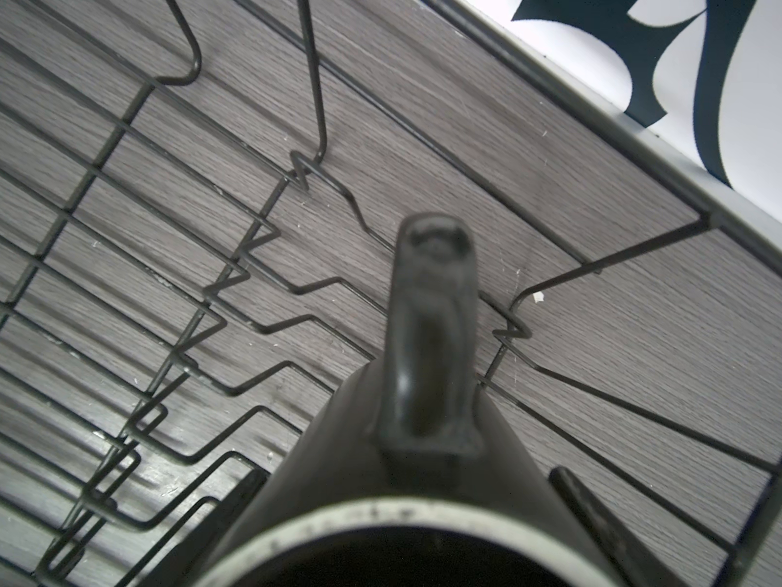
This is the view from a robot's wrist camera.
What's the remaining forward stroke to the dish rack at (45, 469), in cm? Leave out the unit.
5.6
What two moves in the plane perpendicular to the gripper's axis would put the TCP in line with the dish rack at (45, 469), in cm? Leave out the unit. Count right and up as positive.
[-20.1, -7.1]
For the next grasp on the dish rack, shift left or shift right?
left
